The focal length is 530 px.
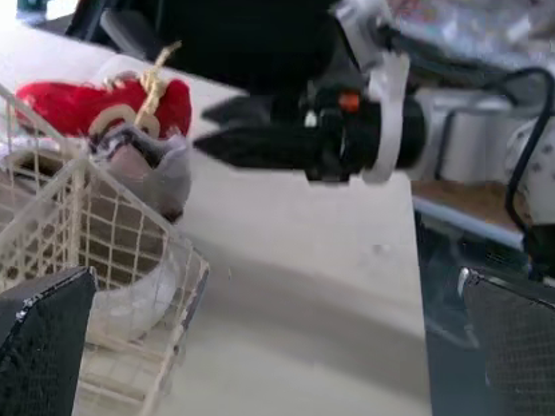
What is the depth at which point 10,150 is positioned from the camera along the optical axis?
0.279 metres

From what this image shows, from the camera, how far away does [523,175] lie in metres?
0.354

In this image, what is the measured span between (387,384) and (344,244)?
0.153m

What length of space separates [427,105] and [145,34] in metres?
0.674

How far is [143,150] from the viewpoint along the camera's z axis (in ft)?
1.299

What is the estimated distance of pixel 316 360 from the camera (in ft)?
1.176

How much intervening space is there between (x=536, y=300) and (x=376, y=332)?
1.090ft

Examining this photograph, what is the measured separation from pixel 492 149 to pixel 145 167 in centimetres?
23.8

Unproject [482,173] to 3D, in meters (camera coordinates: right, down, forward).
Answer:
(0.134, -0.022, 0.362)

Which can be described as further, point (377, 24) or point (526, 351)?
point (377, 24)

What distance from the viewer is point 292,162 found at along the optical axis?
0.342m

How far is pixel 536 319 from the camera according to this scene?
7.9cm

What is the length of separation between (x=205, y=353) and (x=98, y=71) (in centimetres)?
42.2

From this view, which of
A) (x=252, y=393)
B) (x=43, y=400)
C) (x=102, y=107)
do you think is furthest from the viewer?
(x=102, y=107)

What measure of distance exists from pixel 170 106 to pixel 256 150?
0.588 ft

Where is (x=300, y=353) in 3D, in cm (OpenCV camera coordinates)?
(1.5, 10.0, 35.9)

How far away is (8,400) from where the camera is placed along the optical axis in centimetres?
6.1

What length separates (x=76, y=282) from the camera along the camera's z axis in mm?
88

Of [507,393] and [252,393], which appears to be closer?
[507,393]

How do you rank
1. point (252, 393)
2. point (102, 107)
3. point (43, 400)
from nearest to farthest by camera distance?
point (43, 400) < point (252, 393) < point (102, 107)

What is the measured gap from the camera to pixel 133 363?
12.23 inches

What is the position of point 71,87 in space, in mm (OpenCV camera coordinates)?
(-191, -112, 481)

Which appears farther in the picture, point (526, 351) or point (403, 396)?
point (403, 396)
